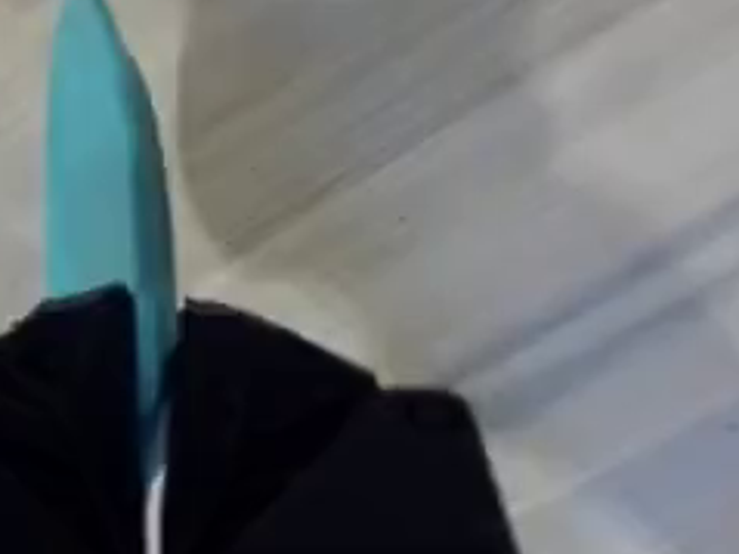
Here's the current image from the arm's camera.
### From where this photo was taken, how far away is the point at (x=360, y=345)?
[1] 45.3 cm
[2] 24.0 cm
[1] 45.3 cm

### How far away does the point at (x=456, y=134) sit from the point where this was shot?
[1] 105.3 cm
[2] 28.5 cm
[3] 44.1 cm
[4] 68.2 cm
[3] 44.1 cm

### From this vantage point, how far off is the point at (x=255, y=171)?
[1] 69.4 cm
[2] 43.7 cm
[2] 43.7 cm

